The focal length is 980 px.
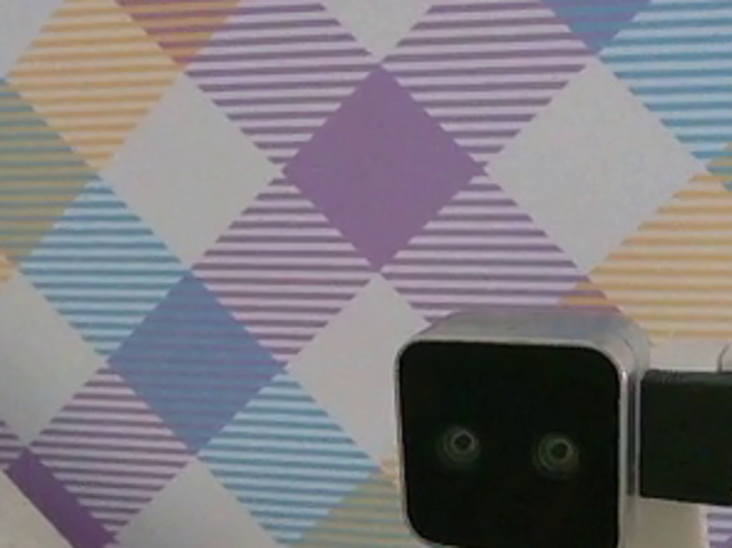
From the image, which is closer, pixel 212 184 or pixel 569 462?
pixel 569 462

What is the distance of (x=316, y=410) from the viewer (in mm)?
624

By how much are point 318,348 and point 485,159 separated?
154 mm

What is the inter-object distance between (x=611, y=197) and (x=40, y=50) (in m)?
0.370

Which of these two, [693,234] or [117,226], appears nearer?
[693,234]

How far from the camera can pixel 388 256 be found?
608 mm

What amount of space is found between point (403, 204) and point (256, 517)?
22.7 centimetres

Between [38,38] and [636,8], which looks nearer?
[636,8]

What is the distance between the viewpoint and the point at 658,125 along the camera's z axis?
0.573m

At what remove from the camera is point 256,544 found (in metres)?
0.639

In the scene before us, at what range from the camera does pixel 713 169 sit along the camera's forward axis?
570mm

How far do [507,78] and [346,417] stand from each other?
228 mm

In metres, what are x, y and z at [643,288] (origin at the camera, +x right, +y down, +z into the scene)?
(0.163, 0.010, 0.583)

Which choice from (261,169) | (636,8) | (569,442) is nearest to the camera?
(569,442)

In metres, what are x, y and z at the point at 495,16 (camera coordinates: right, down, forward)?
(0.073, -0.147, 0.585)

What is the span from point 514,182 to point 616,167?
0.191 ft

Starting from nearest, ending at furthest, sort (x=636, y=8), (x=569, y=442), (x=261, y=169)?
(x=569, y=442)
(x=636, y=8)
(x=261, y=169)

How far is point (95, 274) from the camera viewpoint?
0.644m

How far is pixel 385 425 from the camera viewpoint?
617mm

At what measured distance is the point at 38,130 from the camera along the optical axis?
64.2cm

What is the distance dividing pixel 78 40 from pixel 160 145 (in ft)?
0.277

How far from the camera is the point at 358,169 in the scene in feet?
1.991

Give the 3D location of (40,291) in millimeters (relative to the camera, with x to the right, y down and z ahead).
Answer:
(-220, 12, 652)
